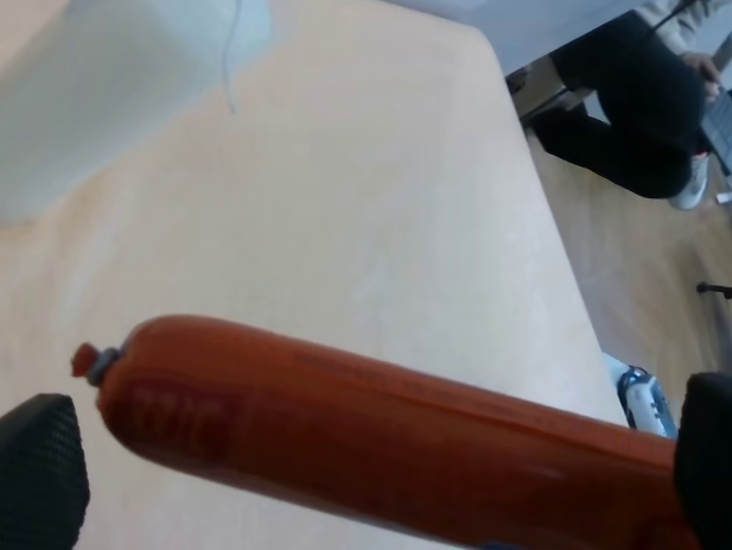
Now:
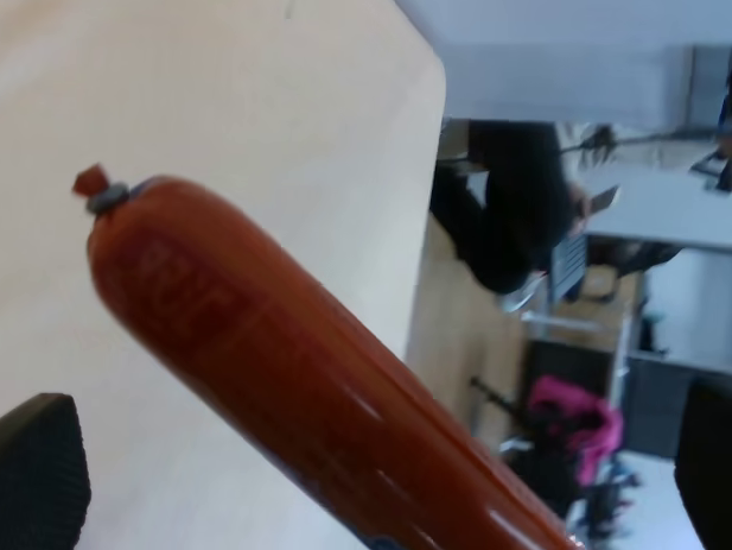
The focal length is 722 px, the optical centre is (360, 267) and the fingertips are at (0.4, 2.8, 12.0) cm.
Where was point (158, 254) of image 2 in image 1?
[144, 400]
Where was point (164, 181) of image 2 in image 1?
[139, 329]
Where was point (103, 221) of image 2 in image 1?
[99, 390]
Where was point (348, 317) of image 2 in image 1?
[366, 367]
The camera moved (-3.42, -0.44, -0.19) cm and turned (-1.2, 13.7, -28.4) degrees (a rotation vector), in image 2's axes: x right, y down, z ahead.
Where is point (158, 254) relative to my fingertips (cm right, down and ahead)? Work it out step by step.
Same point in image 1: (144, 400)
Lens distortion: small
Without the rotation = (144, 400) rotated by (1.2, -13.7, 28.4) degrees = (-95, 222)
Parallax in x = -95 - 158 = -253 px
Pixels from centre = -95 - 360 = -455 px
Depth = (focal length · move right - pixels from centre · move ahead) / parallax = (722 · (-3.42) - (-455) · (-0.19)) / (-253) = (-2469.24 - 86.45) / (-253) = -2555.69 / (-253) = 10.1 cm
Right of the camera = (x - centre x) · depth / focal length = (158 - 360) · 10.1 / 722 = -2.8 cm
Down from the camera = (y - centre y) · depth / focal length = (254 - 267) · 10.1 / 722 = -0.2 cm
Offset = (right, down, depth) - fingertips = (-2.8, -0.2, 10.1) - (0.4, 2.8, 12.0) = (-3.2, -3.0, -1.9) cm
If I closed now, would that point be between the fingertips? no
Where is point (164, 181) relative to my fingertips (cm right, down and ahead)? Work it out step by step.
Same point in image 1: (139, 329)
Lens distortion: small
Without the rotation = (139, 329) rotated by (1.2, -13.7, 28.4) degrees = (-61, 150)
Parallax in x = -61 - 164 = -225 px
Pixels from centre = -61 - 360 = -421 px
Depth = (focal length · move right - pixels from centre · move ahead) / parallax = (722 · (-3.42) - (-421) · (-0.19)) / (-225) = (-2469.24 - 79.99) / (-225) = -2549.23 / (-225) = 11.3 cm
Right of the camera = (x - centre x) · depth / focal length = (164 - 360) · 11.3 / 722 = -3.1 cm
Down from the camera = (y - centre y) · depth / focal length = (181 - 267) · 11.3 / 722 = -1.3 cm
Offset = (right, down, depth) - fingertips = (-3.1, -1.3, 11.3) - (0.4, 2.8, 12.0) = (-3.5, -4.1, -0.7) cm
If I closed now, would that point be between the fingertips? no
